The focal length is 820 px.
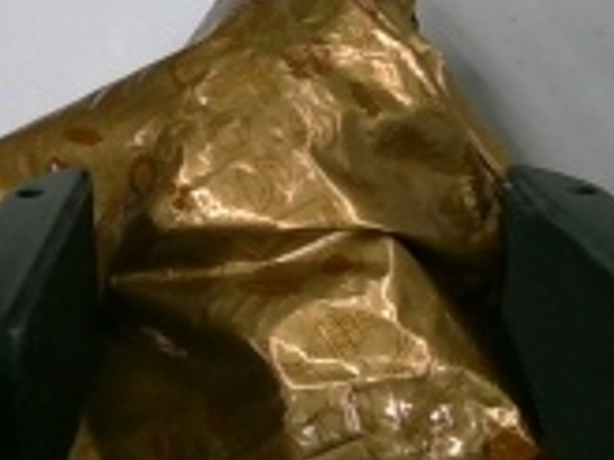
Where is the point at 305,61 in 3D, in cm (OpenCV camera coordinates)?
(0.0, -1.8, 8.6)

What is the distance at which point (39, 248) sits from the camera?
69 millimetres

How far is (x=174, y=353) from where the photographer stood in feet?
0.26

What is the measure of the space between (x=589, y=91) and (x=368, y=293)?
6.0cm

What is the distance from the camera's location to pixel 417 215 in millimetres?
81

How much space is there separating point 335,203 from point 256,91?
0.052ft

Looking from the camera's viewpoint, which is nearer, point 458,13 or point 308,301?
point 308,301

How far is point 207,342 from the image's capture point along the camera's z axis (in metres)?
0.08

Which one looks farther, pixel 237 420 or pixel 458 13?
pixel 458 13

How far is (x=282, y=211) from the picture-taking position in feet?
0.26

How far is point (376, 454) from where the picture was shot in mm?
73

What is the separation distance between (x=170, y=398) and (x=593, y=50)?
80 millimetres

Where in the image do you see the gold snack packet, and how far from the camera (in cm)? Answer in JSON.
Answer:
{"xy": [263, 286], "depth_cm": 7.8}

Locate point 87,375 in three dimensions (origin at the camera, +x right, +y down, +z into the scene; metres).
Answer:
(-0.021, 0.014, 0.078)

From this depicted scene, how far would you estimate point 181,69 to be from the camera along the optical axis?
0.294ft

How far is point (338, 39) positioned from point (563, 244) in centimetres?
3.2

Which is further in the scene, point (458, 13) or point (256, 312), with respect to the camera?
point (458, 13)

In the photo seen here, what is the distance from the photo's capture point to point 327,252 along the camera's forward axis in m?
0.08
